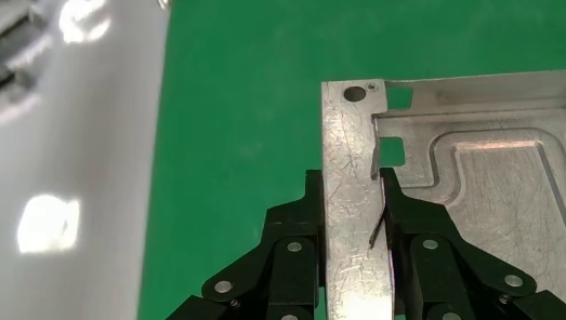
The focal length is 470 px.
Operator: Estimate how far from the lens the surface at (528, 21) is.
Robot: 224 mm
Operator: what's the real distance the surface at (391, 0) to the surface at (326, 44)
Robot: 43 mm
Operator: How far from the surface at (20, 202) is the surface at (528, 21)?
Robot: 348 mm
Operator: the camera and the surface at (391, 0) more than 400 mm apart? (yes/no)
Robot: no
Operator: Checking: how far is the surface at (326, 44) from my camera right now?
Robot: 272 mm
